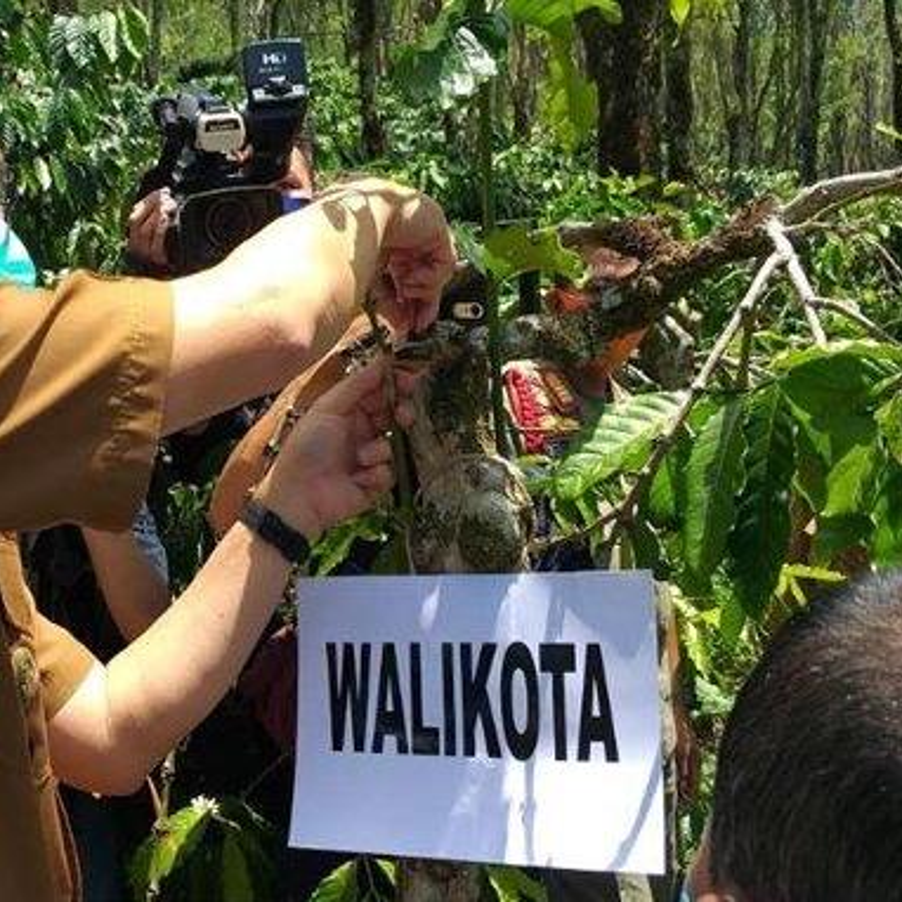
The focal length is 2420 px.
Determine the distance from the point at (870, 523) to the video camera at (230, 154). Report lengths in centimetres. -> 97
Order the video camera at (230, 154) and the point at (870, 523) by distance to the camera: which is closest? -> point at (870, 523)
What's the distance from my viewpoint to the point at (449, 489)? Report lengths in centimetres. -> 213
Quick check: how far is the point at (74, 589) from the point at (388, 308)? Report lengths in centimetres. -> 110
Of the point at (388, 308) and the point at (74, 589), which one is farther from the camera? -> point at (74, 589)
